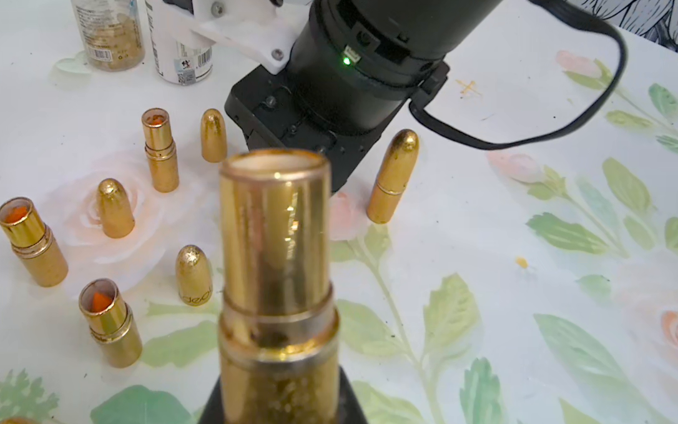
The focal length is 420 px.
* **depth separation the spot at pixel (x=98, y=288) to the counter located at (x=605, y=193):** 181 mm.
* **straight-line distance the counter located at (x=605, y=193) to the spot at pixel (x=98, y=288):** 366 mm.
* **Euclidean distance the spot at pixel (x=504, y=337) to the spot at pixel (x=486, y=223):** 78 mm.
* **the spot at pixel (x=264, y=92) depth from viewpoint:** 191 mm.
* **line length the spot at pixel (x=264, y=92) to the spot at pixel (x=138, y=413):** 161 mm.
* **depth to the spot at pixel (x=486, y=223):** 322 mm.
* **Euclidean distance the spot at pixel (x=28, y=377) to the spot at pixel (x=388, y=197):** 223 mm.
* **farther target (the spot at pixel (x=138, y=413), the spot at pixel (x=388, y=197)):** The spot at pixel (x=388, y=197).
